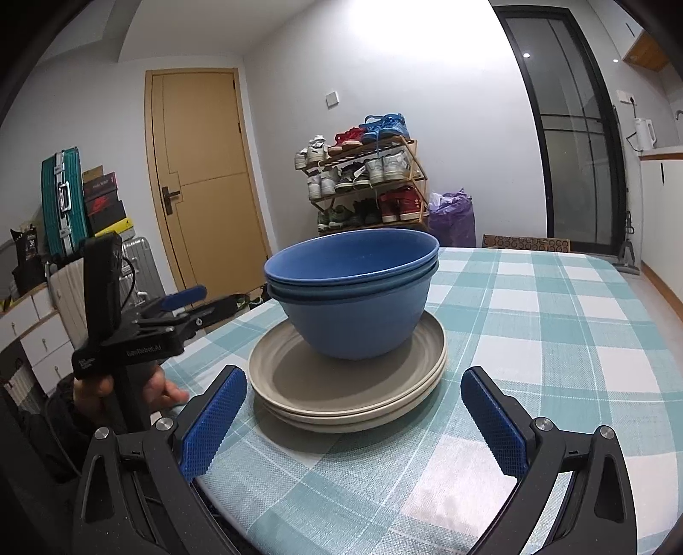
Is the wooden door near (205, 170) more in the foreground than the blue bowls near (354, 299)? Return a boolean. false
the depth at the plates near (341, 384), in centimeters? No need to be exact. 24 cm from the camera.
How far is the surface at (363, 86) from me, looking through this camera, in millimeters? 1252 mm, roughly.
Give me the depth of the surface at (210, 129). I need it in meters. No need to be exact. Around 1.63 m.
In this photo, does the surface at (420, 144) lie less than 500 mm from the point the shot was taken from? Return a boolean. false
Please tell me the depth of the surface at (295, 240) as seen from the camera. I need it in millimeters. 2190 mm.
